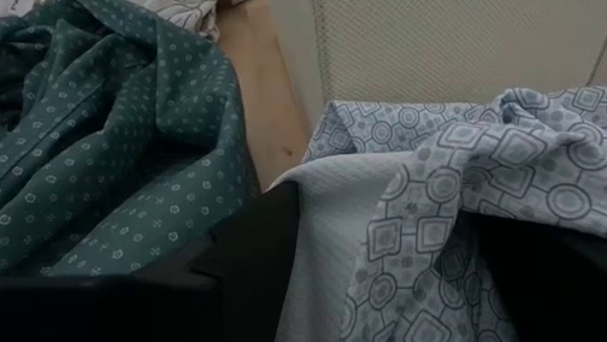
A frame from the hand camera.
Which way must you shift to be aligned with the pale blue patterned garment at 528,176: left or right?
right
